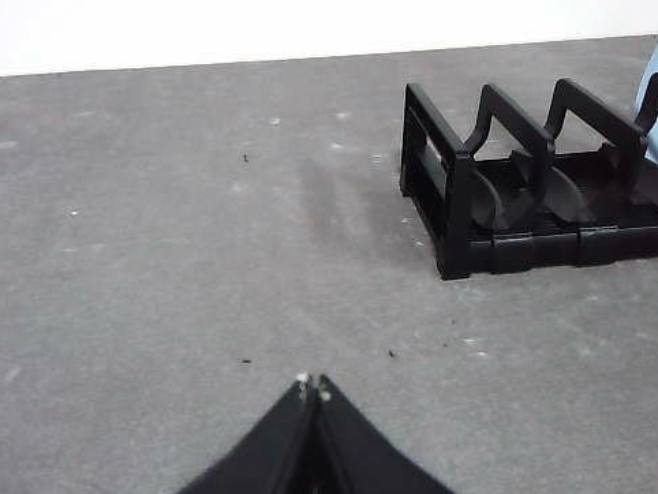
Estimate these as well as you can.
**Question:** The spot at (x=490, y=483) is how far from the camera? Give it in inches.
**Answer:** About 9.6 inches

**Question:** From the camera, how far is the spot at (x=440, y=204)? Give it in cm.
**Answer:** About 37.4 centimetres

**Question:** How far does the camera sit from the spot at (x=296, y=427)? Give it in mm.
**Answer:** About 102 millimetres

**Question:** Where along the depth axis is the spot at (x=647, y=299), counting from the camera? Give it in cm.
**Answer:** About 34.2 centimetres

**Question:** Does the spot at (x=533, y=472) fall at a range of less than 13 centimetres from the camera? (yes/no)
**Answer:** No

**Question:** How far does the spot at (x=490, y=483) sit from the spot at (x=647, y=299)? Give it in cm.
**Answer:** About 16.1 centimetres

